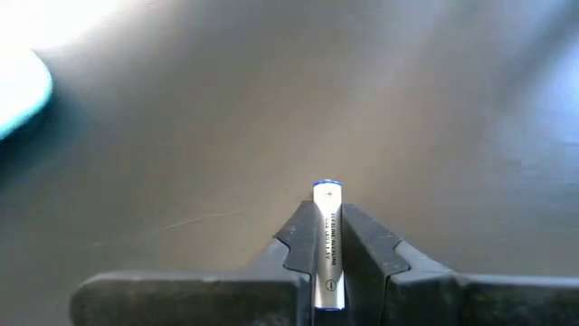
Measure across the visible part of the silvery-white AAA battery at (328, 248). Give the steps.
Real size ≈ 4.0 cm
Edge pixels: (328, 179), (329, 309)
Size in pixels = √((329 − 328)² + (309 − 179)²) = 130 px
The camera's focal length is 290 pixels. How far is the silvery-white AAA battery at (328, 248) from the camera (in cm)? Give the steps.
Depth = focal length × real size / size in pixels = 290 × 4.0 / 130 = 8.9 cm
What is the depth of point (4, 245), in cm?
10.6
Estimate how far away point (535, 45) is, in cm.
13.0
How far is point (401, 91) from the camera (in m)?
0.124
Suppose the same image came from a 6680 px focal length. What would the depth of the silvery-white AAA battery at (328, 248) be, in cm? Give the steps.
Depth = focal length × real size / size in pixels = 6680 × 4.0 / 130 = 205.5 cm
